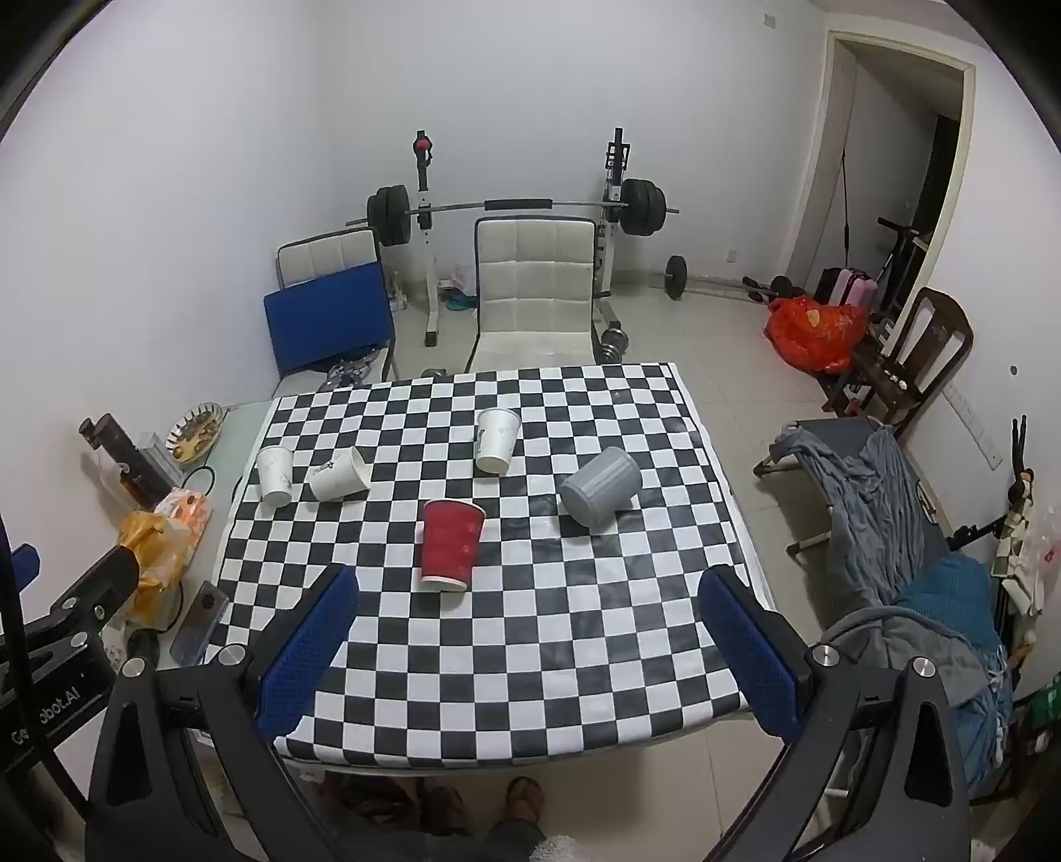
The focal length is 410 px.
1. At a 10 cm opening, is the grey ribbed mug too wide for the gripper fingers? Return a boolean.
false
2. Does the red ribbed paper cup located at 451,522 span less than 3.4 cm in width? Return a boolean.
false
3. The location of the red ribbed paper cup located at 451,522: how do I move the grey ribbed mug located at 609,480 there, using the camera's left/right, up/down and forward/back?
22.4 cm to the left; 5.3 cm down; 4.9 cm back
